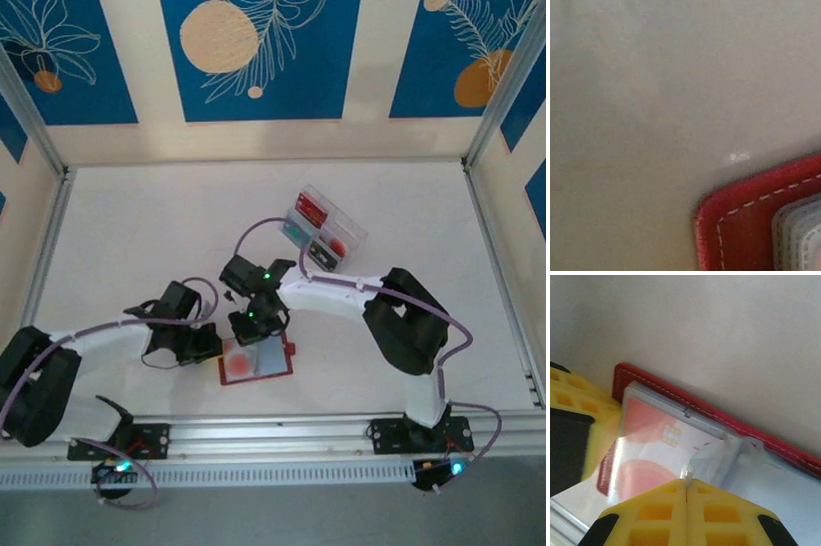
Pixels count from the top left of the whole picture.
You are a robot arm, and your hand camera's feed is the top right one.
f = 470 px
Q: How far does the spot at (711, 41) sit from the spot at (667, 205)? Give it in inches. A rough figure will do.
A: That's roughly 1 inch.
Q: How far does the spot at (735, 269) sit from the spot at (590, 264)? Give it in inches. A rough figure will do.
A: That's roughly 1 inch.
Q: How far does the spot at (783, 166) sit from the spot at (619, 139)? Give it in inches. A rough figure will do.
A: That's roughly 1 inch.
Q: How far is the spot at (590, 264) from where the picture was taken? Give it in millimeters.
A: I'd estimate 69 millimeters.
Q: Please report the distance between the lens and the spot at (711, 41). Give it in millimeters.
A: That's 65 millimeters.
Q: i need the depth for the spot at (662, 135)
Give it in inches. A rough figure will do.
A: Maybe 3 inches.
